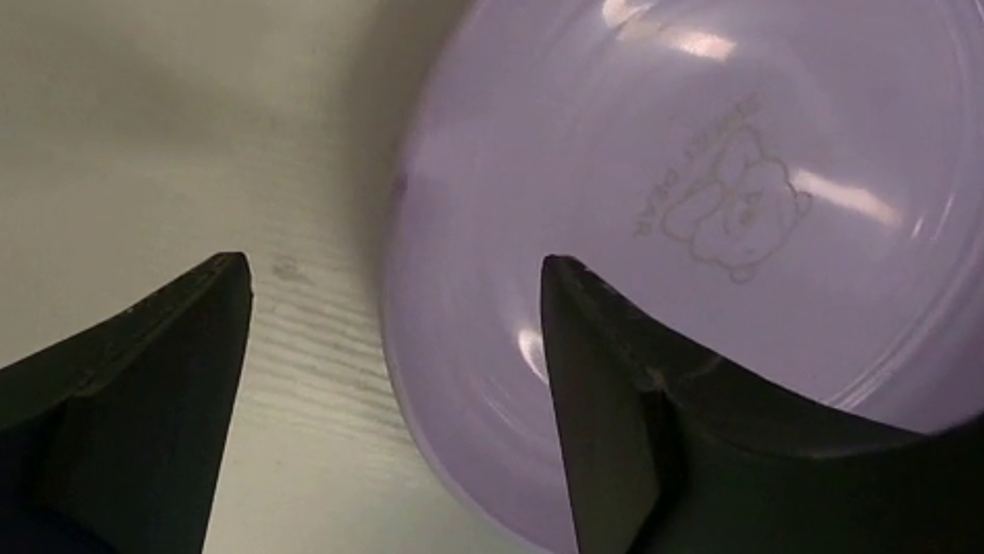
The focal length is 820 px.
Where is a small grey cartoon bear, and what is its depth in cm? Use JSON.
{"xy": [745, 205], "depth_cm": 20.6}
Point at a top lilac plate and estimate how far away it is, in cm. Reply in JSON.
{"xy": [777, 80], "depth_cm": 19.5}
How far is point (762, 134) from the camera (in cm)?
20.0
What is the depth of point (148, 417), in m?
0.094
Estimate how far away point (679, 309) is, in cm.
21.3
